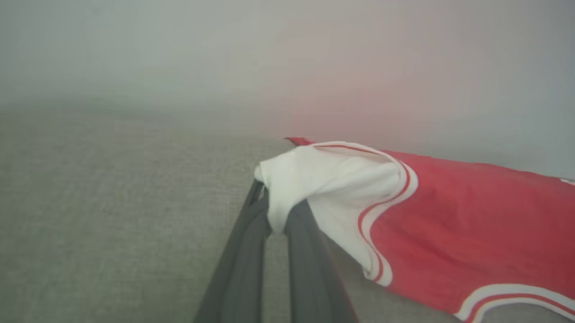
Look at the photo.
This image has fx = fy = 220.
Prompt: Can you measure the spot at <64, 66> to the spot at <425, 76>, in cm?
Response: 54.4 cm

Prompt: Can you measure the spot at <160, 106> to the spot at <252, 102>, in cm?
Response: 15.8 cm

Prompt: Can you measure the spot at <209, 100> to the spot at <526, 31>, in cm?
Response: 46.7 cm

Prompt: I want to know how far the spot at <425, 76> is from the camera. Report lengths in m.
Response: 0.327 m

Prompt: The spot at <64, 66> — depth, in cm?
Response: 31.1 cm

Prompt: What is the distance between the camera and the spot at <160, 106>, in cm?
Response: 36.8 cm

